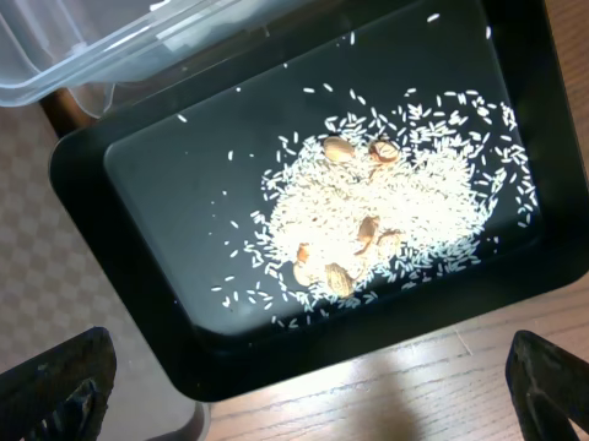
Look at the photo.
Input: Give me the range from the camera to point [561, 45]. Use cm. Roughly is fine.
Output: 22
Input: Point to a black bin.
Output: [138, 245]
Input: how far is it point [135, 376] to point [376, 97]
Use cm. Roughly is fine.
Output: 27
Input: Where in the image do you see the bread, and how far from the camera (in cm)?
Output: not in view
